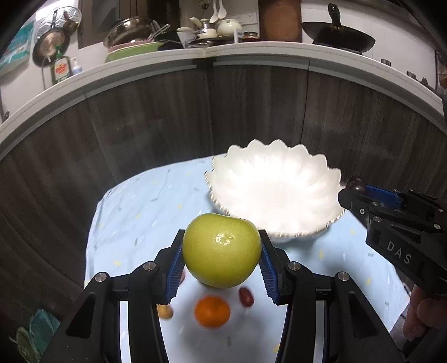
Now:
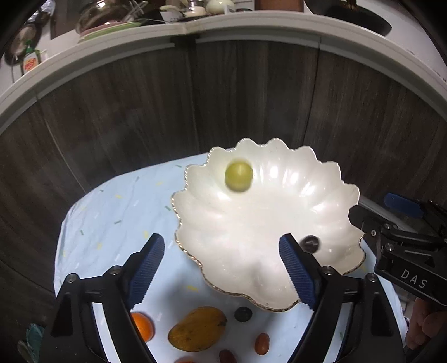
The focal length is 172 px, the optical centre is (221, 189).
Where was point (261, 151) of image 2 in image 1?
[267, 149]
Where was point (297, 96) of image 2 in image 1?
[294, 108]
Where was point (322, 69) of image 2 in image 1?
[311, 86]
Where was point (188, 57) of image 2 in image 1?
[206, 76]
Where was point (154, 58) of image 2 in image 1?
[180, 76]
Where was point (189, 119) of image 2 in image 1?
[206, 128]
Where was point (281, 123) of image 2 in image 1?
[282, 130]
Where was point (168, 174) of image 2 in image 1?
[195, 167]
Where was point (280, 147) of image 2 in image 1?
[281, 146]
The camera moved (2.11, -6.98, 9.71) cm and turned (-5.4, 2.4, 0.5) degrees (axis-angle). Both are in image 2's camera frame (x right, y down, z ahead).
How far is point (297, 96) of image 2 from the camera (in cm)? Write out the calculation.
Match in image 1: (294, 108)
Lens distortion: too large to triangulate
Depth ~ 31.9 cm
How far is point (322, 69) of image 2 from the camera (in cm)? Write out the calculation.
Match in image 1: (311, 86)
Lens distortion: too large to triangulate
Depth ~ 24.1 cm
